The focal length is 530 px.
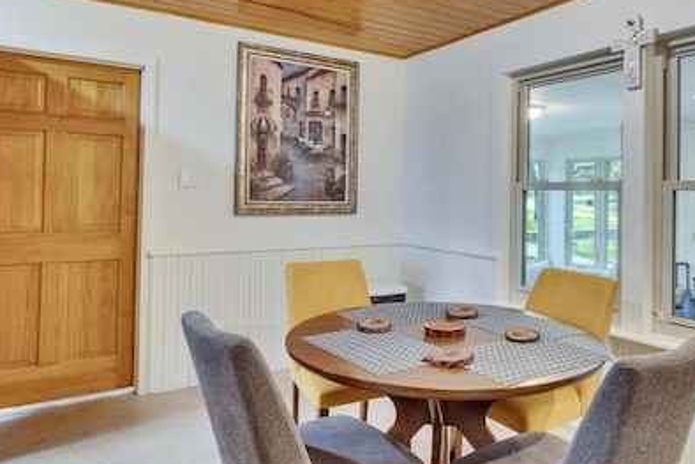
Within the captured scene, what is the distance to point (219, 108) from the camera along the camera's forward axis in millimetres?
3373

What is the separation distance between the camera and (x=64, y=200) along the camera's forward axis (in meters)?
3.13

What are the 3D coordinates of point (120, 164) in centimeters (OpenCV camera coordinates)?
(-130, -40, 324)

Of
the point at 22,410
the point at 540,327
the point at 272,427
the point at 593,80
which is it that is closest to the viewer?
the point at 272,427

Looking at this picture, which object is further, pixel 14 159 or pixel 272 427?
pixel 14 159

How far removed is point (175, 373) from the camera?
3.40 m

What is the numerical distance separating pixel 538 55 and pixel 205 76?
2003 millimetres

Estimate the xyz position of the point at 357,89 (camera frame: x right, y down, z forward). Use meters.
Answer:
(0.08, -1.04, 3.79)

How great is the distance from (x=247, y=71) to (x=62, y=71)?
1.00 m

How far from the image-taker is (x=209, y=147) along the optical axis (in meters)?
3.37

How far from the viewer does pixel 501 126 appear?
3084 mm

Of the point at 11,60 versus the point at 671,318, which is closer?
the point at 671,318

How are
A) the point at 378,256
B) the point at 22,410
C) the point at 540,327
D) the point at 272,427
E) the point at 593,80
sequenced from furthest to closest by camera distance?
1. the point at 378,256
2. the point at 22,410
3. the point at 593,80
4. the point at 540,327
5. the point at 272,427

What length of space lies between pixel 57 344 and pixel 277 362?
49.5 inches

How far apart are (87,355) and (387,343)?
2188 mm

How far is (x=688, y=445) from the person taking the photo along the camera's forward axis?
2.18m

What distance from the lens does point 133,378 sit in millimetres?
3379

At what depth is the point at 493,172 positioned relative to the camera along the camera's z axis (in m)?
3.17

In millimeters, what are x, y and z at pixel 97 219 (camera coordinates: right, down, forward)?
(-1401, -86, 3221)

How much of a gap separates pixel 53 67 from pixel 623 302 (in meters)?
3.22

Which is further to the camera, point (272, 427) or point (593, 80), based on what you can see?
point (593, 80)

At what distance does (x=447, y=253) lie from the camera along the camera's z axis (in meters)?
3.57

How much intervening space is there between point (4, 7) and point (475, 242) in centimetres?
289
